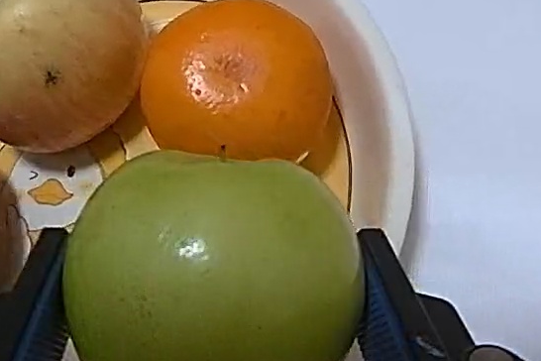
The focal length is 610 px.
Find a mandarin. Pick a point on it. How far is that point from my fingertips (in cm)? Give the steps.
Where the fingertips would meet: at (211, 257), depth ≈ 12.9 cm
Mandarin: at (235, 79), depth ≈ 16.7 cm
Ahead = object depth - fingertip depth = 16.7 - 12.9 = 3.8 cm
Right of the fingertips ≈ 0.7 cm
Down from the fingertips ≈ -3.9 cm
Distance = √(ahead² + right² + down²) = √(3.8² + 0.7² + (-3.9)²) = 5.5 cm
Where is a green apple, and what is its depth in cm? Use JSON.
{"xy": [213, 281], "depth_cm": 9.2}
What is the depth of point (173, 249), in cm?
9.5
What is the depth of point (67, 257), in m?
0.107
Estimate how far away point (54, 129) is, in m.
0.196
